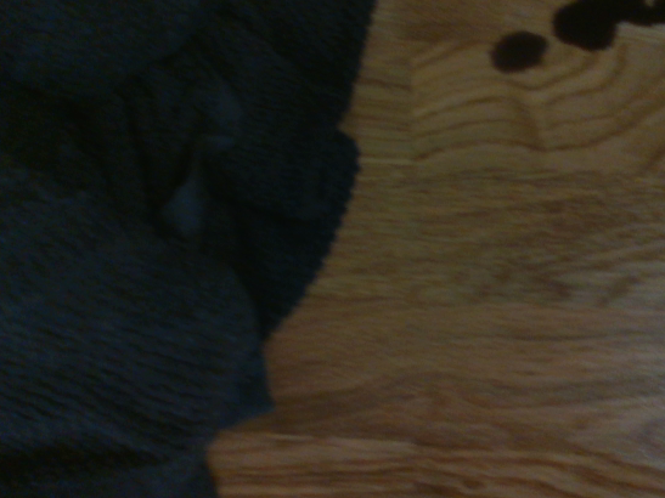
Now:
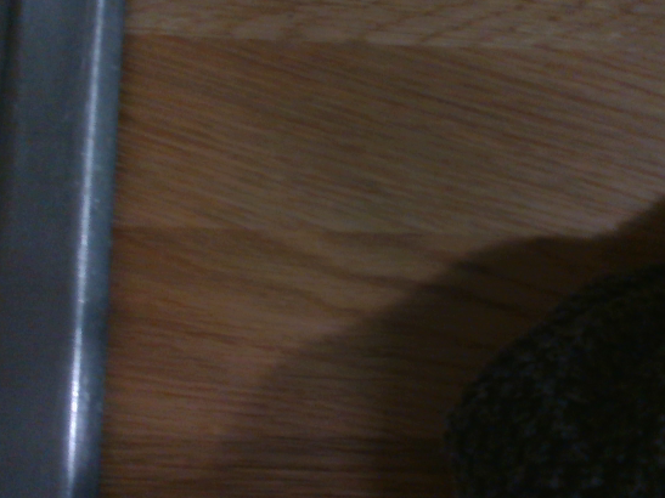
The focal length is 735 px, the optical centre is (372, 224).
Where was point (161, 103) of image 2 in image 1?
out of view
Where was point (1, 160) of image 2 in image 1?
out of view
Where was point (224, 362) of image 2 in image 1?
out of view
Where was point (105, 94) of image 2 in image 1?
out of view
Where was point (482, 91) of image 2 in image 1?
out of view
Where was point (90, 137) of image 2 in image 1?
out of view
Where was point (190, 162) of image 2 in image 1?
out of view
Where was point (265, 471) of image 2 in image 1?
out of view
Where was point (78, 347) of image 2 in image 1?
out of view
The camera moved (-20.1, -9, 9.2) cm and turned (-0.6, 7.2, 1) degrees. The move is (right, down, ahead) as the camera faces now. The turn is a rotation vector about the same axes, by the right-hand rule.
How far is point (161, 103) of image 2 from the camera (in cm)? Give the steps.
Match in image 1: out of view, so can't triangulate
Depth by eye ≈ 17.9 cm
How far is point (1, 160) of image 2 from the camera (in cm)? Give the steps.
Match in image 1: out of view, so can't triangulate
Depth by eye ≈ 17.0 cm
